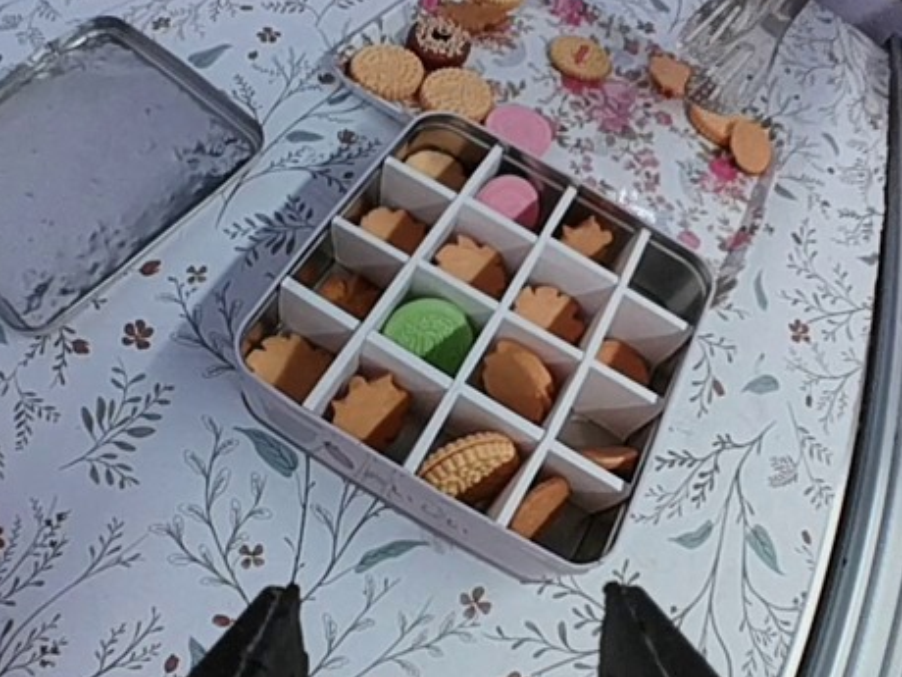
<question>Say the depth of the flowered tray at (624, 142). Reply in plain English.</question>
<answer>The camera is 44.4 centimeters from the flowered tray at (624, 142).</answer>
<question>On which side, left or right, of the fingers is the flowered tray at (624, 142)? Reply in plain English.</question>
<answer>Right!</answer>
